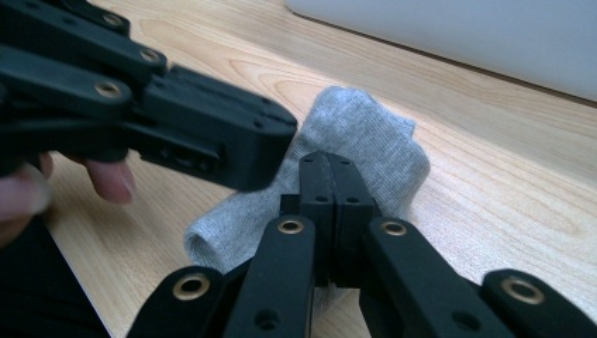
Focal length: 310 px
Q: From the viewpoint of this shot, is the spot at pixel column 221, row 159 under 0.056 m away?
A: No.
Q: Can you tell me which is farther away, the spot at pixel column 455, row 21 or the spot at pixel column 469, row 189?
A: The spot at pixel column 455, row 21.
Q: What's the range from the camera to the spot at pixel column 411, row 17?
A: About 0.166 m.
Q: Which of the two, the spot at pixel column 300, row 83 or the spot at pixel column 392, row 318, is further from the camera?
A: The spot at pixel column 300, row 83.
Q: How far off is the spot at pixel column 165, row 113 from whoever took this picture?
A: About 0.078 m.
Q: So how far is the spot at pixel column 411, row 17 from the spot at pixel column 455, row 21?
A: About 0.024 m.
